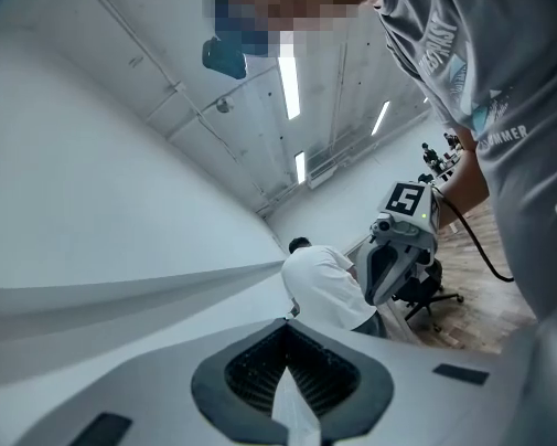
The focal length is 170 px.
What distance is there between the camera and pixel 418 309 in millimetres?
1114

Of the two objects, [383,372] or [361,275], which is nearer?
[383,372]

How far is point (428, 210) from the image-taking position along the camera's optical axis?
18.0 cm

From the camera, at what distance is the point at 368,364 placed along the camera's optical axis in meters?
0.05

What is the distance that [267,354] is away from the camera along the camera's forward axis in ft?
0.25

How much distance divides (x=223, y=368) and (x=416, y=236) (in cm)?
26.9

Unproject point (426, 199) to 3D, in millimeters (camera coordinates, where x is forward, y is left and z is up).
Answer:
(186, -207, 37)

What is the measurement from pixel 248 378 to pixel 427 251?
273 mm

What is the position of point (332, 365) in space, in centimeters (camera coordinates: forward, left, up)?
(5.8, -2.4, -6.4)

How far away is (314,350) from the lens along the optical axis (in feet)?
0.22

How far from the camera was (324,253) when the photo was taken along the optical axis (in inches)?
36.27

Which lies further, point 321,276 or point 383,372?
point 321,276

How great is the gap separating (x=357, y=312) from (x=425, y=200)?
725 millimetres

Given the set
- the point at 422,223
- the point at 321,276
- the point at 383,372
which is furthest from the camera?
the point at 321,276

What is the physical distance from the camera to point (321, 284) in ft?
2.64

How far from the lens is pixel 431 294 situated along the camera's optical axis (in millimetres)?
1012

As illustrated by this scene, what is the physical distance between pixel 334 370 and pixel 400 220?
0.24 m

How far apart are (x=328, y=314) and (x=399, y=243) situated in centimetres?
68.9

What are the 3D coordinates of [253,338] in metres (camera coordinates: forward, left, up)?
(0.076, 0.014, -0.061)

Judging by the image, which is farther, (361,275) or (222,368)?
(361,275)

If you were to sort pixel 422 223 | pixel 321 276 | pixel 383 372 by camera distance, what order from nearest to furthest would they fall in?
1. pixel 383 372
2. pixel 422 223
3. pixel 321 276

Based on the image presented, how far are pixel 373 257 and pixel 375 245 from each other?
0.067 feet

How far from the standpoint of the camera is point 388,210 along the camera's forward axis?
0.763 feet
